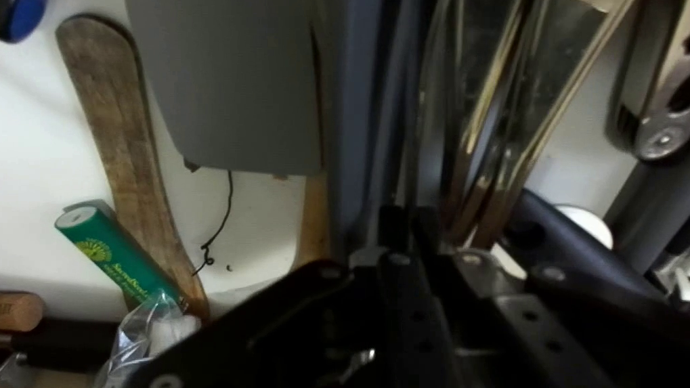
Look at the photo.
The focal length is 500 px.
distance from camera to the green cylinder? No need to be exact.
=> Roughly 229mm from the viewpoint.
